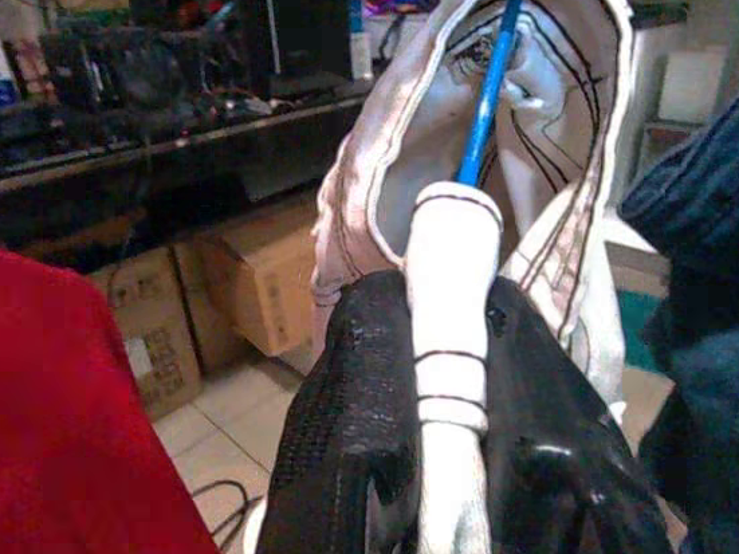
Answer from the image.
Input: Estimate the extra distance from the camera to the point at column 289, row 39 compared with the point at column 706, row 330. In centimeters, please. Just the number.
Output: 55.8
